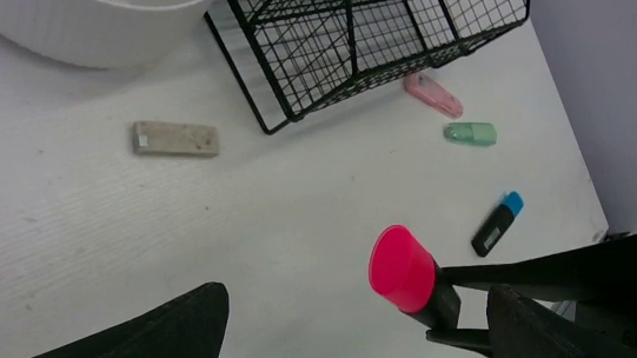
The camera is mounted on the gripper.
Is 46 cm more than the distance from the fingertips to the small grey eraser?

yes

